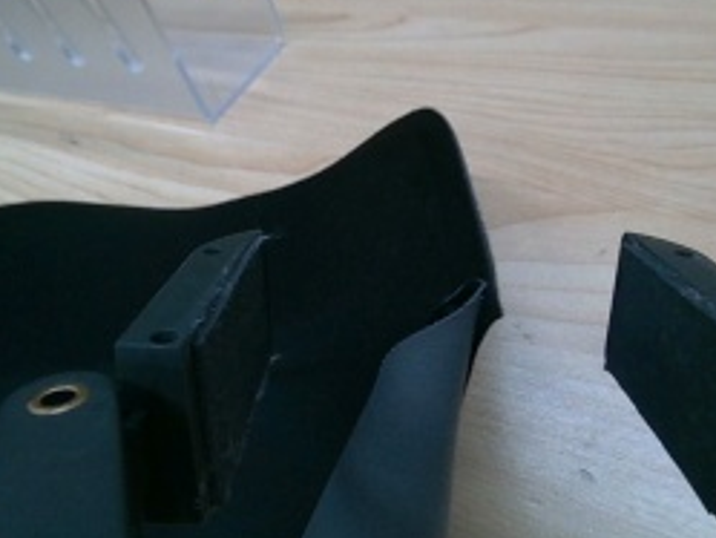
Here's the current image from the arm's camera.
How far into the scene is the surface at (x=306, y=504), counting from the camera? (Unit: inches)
About 6.5 in
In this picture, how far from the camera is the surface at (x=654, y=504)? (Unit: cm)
About 14.5 cm
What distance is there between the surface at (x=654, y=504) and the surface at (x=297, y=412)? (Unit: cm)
About 9.6 cm
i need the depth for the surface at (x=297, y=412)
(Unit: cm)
About 18.2 cm
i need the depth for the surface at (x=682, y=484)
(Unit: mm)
About 146 mm
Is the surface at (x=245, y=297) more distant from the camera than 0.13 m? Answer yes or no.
No
